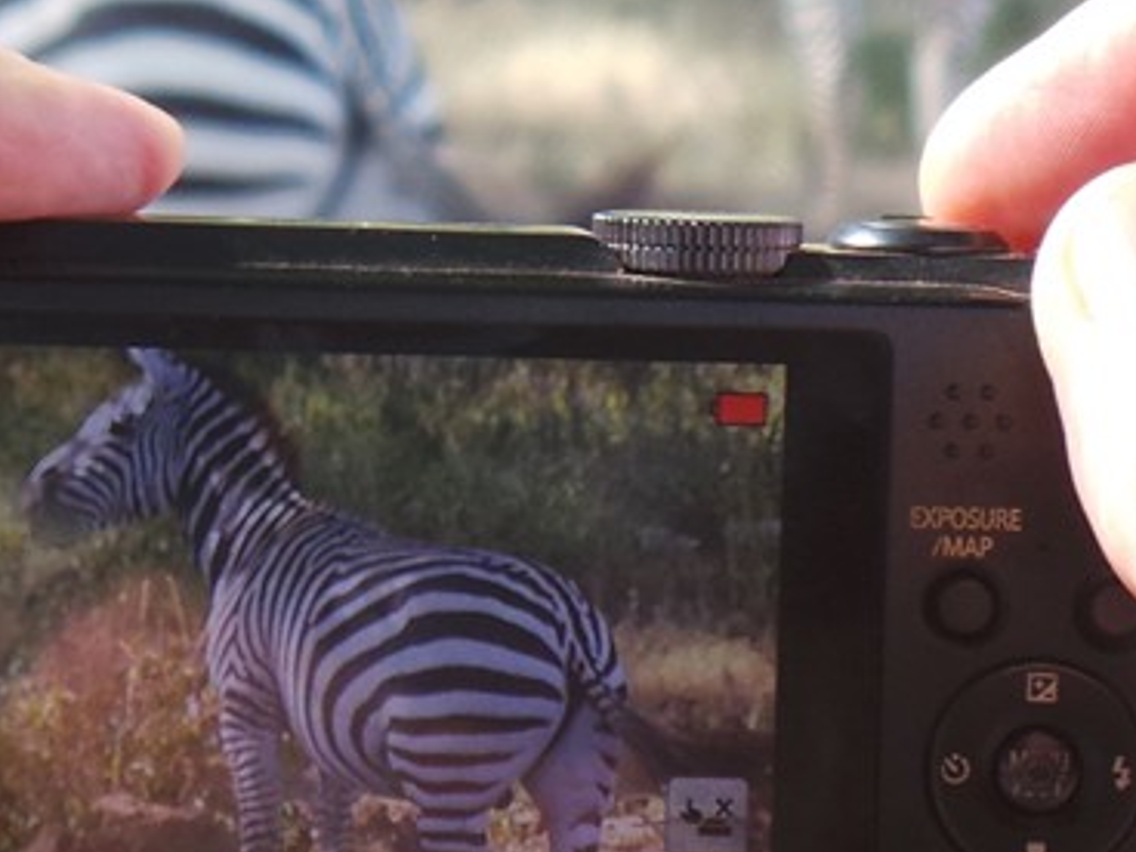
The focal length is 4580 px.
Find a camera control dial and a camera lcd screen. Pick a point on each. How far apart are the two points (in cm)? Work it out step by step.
Camera control dial: pixel (696, 242), depth ≈ 34.4 cm
Camera lcd screen: pixel (378, 671), depth ≈ 33.3 cm
Gap in the image plane ≈ 3.9 cm
Depth gap = 34.4 − 33.3 = 1.1 cm
Distance = √(gap in the image plane² + depth gap²) = √(3.9² + 1.1²) = 4.1 cm
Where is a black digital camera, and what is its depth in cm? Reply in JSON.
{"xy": [495, 634], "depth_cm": 34.0}
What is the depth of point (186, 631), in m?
0.337
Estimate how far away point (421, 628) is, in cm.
33.8
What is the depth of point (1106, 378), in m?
0.324
